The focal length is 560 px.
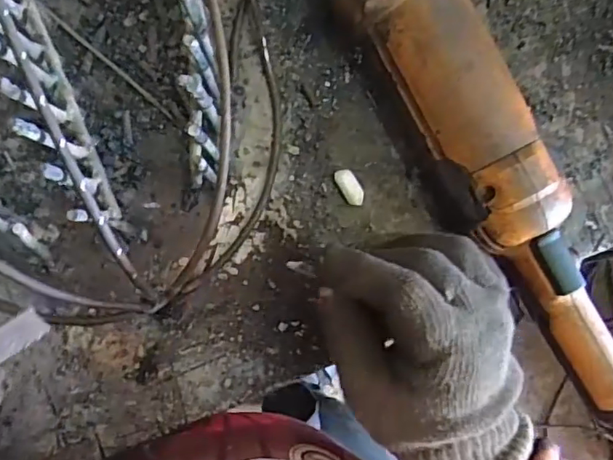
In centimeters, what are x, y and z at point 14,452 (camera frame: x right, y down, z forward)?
(-16.7, 12.7, 32.1)

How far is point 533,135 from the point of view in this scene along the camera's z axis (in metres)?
0.30

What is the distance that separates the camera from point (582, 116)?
375 mm

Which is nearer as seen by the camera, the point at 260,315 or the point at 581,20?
the point at 260,315

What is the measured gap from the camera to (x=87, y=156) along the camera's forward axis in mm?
291

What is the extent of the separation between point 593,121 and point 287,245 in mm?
220

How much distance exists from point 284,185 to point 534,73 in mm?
185

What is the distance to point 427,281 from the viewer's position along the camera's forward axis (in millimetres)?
265

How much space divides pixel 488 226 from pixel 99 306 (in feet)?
0.75

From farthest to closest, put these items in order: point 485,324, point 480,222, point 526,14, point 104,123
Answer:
point 526,14 → point 104,123 → point 480,222 → point 485,324

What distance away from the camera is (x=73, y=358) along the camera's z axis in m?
0.33

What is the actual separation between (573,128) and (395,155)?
122 mm

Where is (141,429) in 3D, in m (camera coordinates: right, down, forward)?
(-0.096, 0.116, 0.326)

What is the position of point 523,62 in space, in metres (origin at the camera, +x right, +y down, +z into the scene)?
(0.146, -0.112, 0.377)

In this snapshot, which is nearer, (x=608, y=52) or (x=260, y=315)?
(x=260, y=315)

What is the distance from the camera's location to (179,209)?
347 mm

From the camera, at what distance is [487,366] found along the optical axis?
266 millimetres

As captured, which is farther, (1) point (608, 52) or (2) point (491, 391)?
(1) point (608, 52)

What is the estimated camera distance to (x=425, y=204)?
0.36 metres

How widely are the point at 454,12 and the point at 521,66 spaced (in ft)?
0.31

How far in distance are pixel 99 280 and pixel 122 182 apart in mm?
61

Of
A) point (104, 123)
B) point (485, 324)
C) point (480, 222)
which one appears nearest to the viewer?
point (485, 324)

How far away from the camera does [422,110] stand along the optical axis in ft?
1.03
